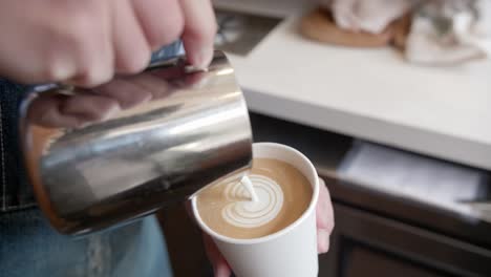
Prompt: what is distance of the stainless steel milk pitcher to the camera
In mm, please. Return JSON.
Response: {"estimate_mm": 339}

